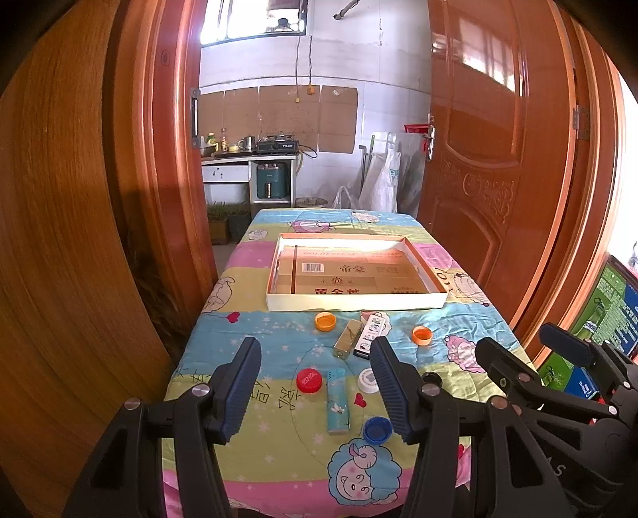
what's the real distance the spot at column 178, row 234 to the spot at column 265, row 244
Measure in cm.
~27.0 cm

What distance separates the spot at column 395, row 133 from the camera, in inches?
~75.7 in

